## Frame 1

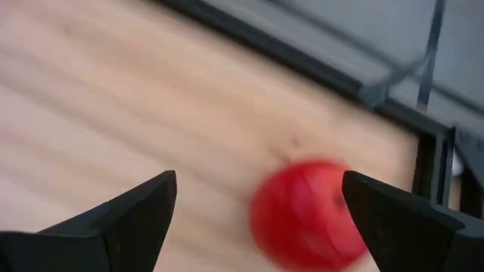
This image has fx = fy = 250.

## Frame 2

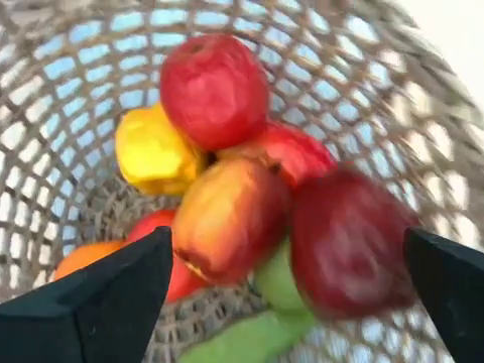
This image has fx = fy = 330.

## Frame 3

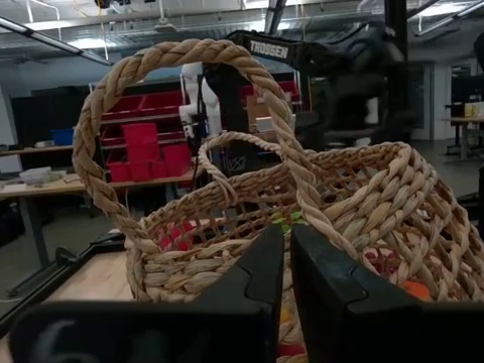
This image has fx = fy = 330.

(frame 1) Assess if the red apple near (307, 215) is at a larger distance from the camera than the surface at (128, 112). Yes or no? No
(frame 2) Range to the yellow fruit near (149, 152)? Roughly 258 mm.
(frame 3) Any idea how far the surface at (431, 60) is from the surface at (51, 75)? Best guess: 5663 mm.
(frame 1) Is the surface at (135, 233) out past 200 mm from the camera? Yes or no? No
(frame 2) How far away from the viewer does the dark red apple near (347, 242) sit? Estimated at 130 mm.
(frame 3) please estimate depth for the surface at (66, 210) I'd estimate 4460 mm.
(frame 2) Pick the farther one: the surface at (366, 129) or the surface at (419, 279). That would be the surface at (366, 129).
